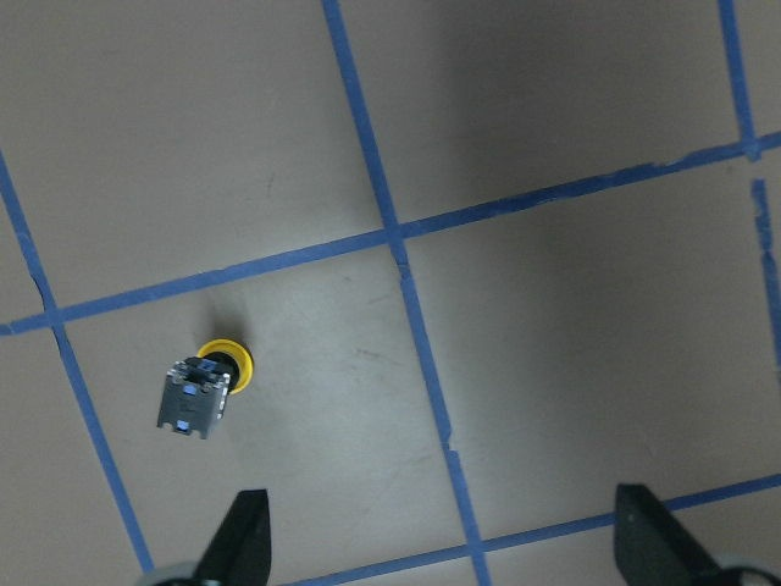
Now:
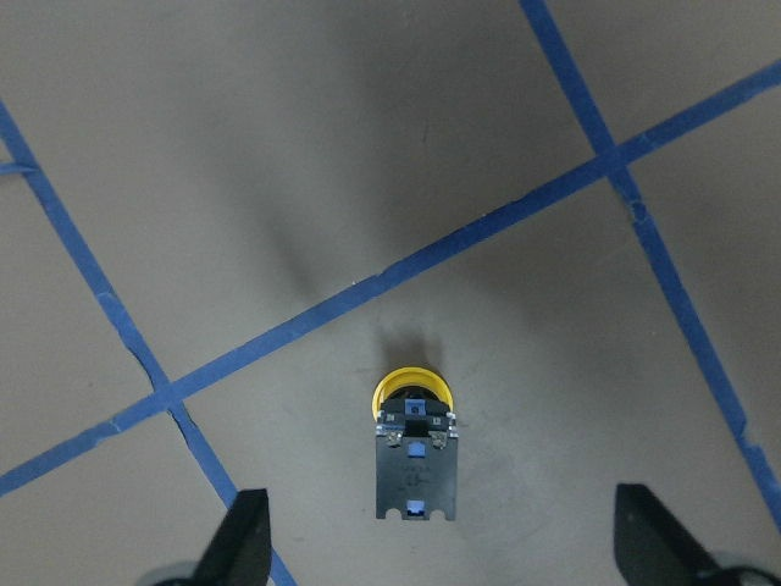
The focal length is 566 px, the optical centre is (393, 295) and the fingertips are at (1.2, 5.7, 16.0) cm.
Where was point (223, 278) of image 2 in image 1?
[111, 245]
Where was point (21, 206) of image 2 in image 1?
out of view
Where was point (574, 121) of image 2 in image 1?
[373, 201]
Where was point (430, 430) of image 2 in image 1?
[205, 380]
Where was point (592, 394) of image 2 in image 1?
[348, 390]
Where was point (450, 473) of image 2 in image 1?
[211, 410]
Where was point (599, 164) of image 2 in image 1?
[385, 234]
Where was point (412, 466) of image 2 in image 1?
[185, 399]
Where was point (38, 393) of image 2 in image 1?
out of view
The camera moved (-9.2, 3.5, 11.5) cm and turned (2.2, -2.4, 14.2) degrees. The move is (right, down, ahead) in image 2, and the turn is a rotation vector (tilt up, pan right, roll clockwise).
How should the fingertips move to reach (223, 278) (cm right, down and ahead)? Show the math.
In image 1: (111, 245)
Lens distortion: small
Corrected for the turn = (111, 245) rotated by (-2.2, 2.4, -14.2) degrees = (139, 334)
Parallax in x = 139 - 223 = -84 px
Pixels from centre = 139 - 393 = -254 px
Depth = (focal length * move right - pixels from centre * move ahead) / parallax = (566 * (-9.2) - (-254) * 11.5) / (-84) = (-5207.2 - (-2921)) / (-84) = -2286.2 / (-84) = 27.2 cm
Right of the camera = (x - centre x) * depth / focal length = (223 - 393) * 27.2 / 566 = -8.2 cm
Down from the camera = (y - centre y) * depth / focal length = (278 - 295) * 27.2 / 566 = -0.8 cm
Offset = (right, down, depth) - fingertips = (-8.2, -0.8, 27.2) - (1.2, 5.7, 16.0) = (-9.4, -6.5, 11.2) cm
If I closed now, would that point be between the fingertips? no
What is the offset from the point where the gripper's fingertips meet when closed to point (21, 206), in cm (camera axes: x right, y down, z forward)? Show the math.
In image 1: out of view, so can't triangulate
Estimated depth ≈ 26.8 cm
Right of the camera = (x - centre x) * depth / focal length = (21 - 393) * 26.8 / 566 = -17.6 cm
Down from the camera = (y - centre y) * depth / focal length = (206 - 295) * 26.8 / 566 = -4.2 cm
Offset = (right, down, depth) - fingertips = (-17.6, -4.2, 26.8) - (1.2, 5.7, 16.0) = (-18.8, -9.9, 10.8) cm
If I closed now, would that point be between the fingertips? no
